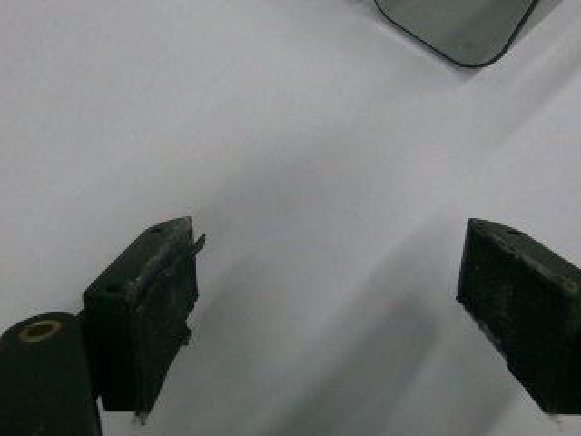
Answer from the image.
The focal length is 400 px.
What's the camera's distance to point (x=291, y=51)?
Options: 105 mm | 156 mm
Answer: 156 mm
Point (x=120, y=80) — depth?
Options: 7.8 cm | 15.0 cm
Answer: 15.0 cm
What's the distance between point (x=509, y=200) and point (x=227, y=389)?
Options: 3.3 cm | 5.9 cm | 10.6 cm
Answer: 10.6 cm
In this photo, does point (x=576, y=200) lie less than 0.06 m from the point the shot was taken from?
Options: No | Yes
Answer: No
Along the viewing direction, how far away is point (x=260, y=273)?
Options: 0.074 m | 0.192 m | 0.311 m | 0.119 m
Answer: 0.119 m
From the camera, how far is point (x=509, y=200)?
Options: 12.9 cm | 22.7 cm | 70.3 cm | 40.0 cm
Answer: 12.9 cm
